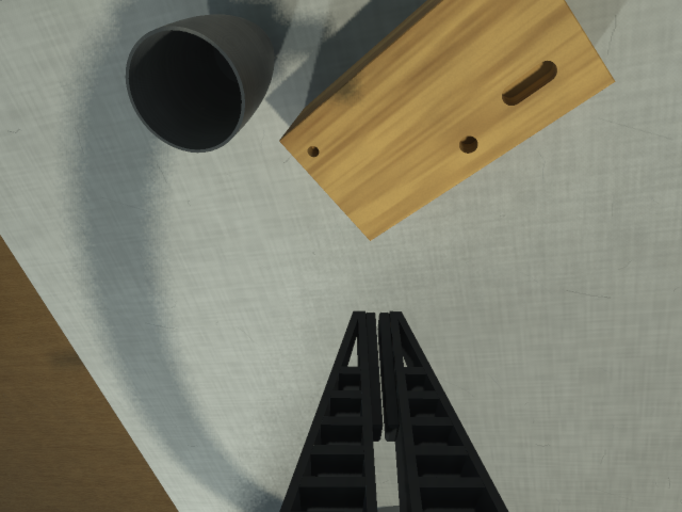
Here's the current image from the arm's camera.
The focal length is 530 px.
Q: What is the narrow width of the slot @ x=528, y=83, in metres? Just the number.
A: 0.010
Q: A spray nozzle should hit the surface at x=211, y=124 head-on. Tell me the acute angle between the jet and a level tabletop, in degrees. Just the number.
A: 4
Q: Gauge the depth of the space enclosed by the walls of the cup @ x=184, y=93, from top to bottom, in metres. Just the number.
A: 0.079
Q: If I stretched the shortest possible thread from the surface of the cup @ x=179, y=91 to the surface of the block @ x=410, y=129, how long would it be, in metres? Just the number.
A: 0.018
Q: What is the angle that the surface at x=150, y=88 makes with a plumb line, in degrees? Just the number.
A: 2
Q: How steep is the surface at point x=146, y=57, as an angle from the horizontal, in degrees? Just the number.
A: 89
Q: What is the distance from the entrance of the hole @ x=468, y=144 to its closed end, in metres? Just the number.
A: 0.012
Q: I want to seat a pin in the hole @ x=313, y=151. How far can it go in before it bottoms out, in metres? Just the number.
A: 0.009
